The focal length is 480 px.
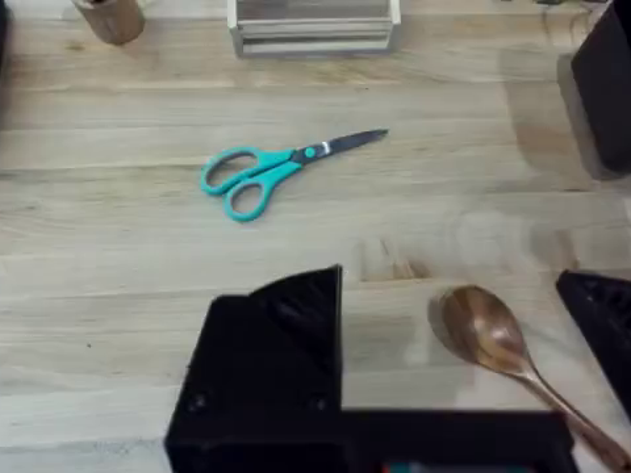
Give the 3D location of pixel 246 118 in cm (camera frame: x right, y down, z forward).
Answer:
(-7.6, -13.1, 54.2)

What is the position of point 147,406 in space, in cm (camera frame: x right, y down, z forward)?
(-16.1, 16.4, 47.2)

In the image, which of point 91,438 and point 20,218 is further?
point 20,218

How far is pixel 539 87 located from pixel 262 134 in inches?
12.99

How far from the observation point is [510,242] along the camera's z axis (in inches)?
20.06

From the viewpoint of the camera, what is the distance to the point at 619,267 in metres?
0.503

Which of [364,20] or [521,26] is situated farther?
[521,26]

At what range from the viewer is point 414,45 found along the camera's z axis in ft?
1.853

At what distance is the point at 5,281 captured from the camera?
0.500 meters

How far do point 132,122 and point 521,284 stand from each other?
0.458m

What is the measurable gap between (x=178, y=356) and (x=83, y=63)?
0.346 m

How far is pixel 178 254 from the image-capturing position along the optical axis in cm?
50.7

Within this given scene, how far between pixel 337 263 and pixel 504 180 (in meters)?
0.211

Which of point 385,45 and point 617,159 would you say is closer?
point 617,159

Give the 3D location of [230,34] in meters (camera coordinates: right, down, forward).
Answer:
(-0.098, -0.235, 0.567)

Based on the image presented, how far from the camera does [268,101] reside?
0.547 metres

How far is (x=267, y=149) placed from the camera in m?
0.534

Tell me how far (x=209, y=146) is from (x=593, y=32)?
41.5cm

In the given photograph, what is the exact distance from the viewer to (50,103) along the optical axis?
0.546 m

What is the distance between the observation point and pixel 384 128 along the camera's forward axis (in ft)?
1.771

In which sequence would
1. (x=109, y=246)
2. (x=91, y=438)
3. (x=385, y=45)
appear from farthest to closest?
(x=385, y=45) → (x=109, y=246) → (x=91, y=438)

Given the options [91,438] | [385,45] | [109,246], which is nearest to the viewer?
[91,438]

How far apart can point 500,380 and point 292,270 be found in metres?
0.241
